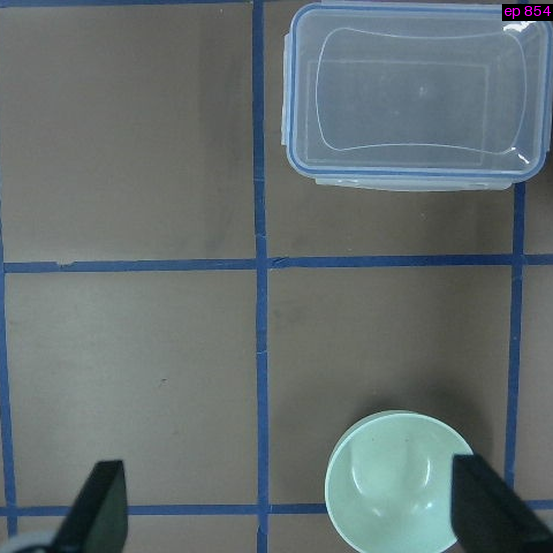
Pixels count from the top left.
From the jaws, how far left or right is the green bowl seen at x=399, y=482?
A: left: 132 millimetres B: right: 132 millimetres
B
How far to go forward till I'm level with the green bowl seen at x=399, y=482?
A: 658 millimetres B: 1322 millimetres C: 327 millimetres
C
